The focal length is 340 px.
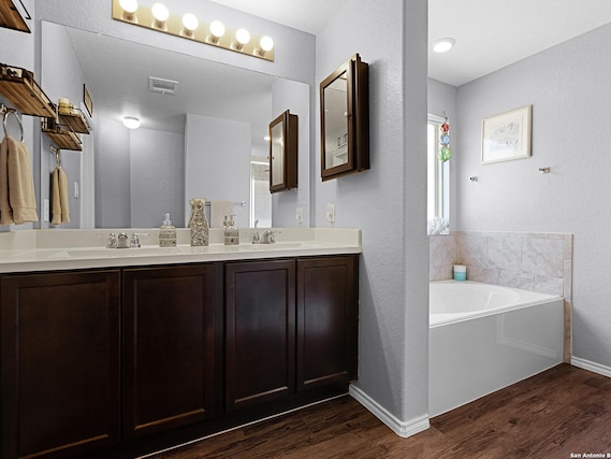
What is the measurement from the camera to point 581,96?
2.37m

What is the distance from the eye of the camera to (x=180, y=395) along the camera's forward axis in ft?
5.01

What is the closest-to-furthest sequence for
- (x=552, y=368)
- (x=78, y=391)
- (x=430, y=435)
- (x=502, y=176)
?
(x=78, y=391) → (x=430, y=435) → (x=552, y=368) → (x=502, y=176)

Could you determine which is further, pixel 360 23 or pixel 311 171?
pixel 311 171

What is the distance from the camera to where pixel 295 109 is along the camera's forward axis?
2377 mm

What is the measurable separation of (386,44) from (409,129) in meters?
0.49

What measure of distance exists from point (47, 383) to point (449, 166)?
3.38 meters

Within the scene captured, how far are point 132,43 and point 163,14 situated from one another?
0.79 ft

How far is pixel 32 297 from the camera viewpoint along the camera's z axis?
1272 millimetres

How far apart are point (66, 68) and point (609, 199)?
3390 millimetres

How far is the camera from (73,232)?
1784mm

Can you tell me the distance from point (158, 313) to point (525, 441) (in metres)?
1.79

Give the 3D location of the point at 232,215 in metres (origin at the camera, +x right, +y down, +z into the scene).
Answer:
(-0.46, -0.09, 2.15)

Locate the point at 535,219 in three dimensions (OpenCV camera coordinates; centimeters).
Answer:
(188, -8, 268)

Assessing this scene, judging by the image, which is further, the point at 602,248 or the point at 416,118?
the point at 602,248

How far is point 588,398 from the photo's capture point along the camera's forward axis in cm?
195

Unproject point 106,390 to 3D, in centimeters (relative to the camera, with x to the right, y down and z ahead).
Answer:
(-80, 65, 139)

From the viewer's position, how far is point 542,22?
7.38 ft

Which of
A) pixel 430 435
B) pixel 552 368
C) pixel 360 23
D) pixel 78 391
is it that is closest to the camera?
pixel 78 391

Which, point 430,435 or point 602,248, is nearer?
point 430,435

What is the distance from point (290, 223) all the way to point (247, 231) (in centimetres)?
32

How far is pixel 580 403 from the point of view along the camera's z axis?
1.89 metres

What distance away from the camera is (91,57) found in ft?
6.07
